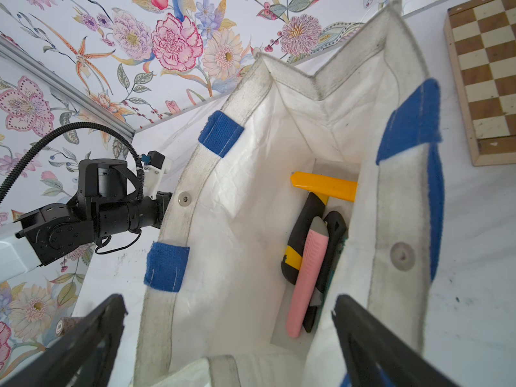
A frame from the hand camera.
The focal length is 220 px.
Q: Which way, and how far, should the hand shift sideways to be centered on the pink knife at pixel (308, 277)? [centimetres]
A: 10.9 cm right
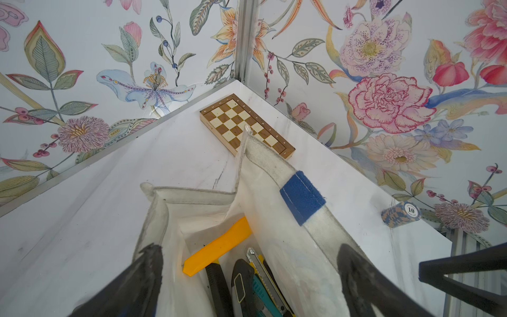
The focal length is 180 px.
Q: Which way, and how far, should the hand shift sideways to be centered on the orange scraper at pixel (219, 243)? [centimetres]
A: 5.2 cm left
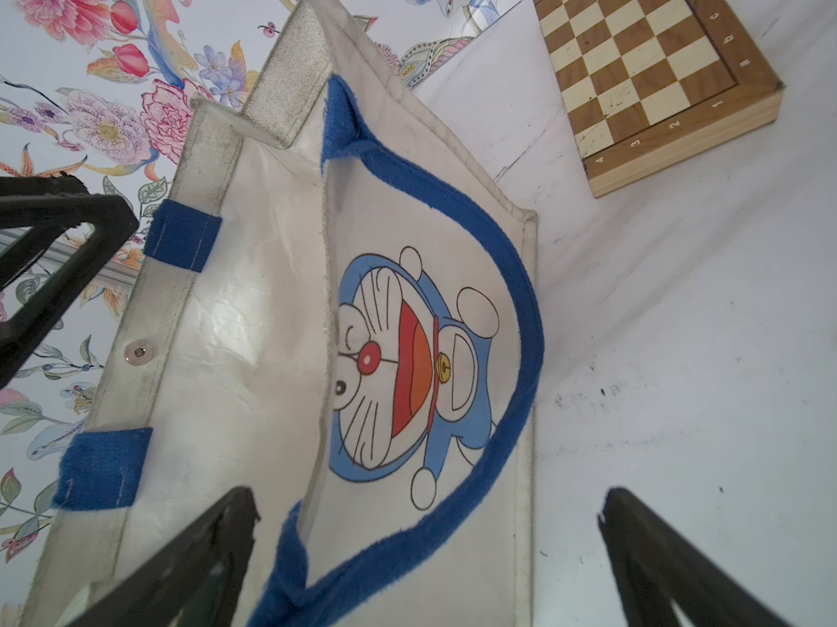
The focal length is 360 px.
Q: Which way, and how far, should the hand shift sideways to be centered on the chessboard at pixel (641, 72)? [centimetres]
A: 17.0 cm right
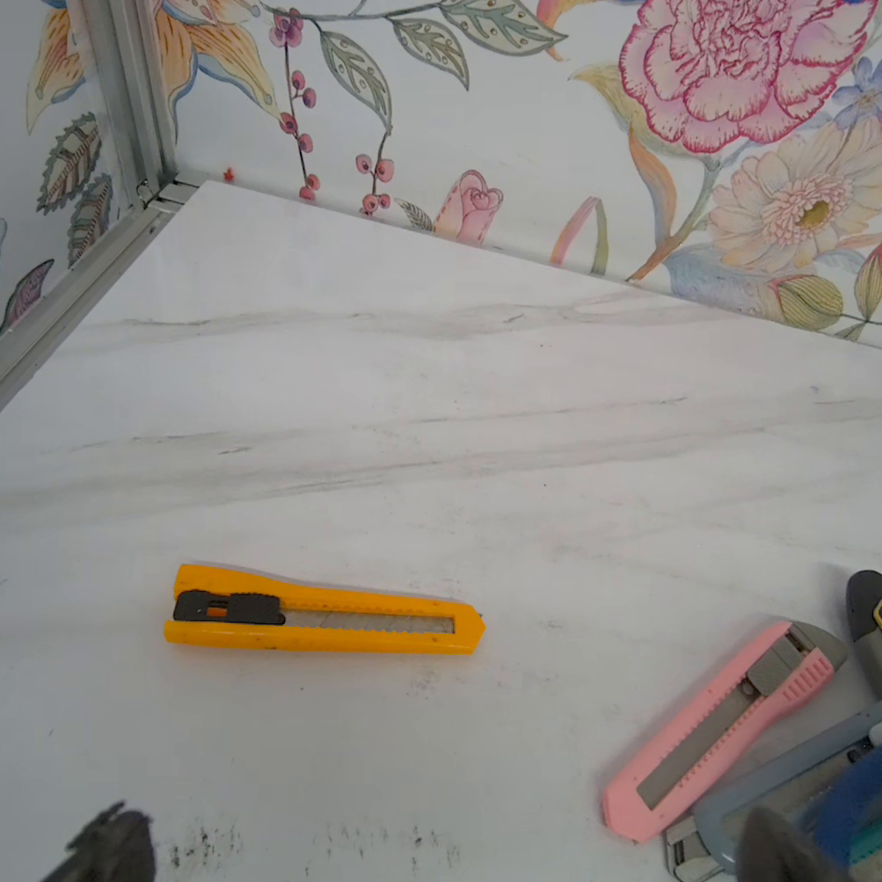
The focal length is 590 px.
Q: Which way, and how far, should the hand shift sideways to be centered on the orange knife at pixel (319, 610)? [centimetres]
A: 5.9 cm left
